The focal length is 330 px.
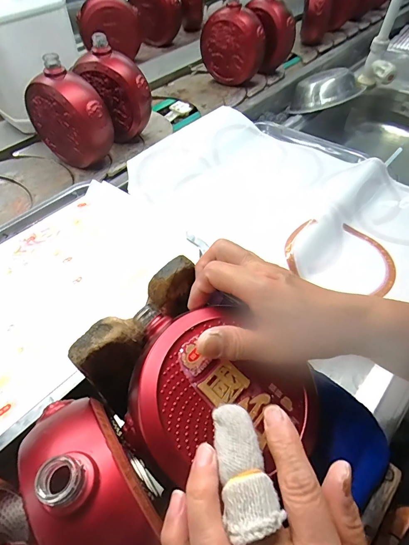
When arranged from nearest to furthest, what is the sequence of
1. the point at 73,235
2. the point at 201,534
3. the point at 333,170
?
the point at 201,534 < the point at 73,235 < the point at 333,170

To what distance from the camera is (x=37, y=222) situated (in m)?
0.453

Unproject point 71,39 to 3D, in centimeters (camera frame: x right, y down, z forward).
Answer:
(-22.9, -40.2, 57.7)

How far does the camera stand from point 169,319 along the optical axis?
0.878 feet

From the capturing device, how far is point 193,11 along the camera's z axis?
0.969 metres

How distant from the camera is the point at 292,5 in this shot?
1680 mm

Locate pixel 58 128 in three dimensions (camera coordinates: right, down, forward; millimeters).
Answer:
(-226, -222, 518)

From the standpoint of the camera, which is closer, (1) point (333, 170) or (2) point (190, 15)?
(1) point (333, 170)

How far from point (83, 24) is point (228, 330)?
874 millimetres

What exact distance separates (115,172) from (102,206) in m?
0.111

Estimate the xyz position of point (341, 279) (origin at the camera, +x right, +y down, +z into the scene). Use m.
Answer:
(0.180, 0.009, 0.439)

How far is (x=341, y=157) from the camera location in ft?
1.951

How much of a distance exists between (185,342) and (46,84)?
456mm

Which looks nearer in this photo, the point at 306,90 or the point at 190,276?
the point at 190,276

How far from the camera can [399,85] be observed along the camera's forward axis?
2.728 feet

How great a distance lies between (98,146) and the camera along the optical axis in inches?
20.94

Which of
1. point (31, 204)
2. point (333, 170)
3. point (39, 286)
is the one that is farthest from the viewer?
point (333, 170)

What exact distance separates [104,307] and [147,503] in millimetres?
213

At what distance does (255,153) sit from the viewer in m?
0.648

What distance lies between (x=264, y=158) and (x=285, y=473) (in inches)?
22.11

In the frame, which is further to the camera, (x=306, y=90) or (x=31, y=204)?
(x=306, y=90)

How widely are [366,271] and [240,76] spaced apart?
1.861 ft

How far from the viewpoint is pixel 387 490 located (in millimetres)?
255
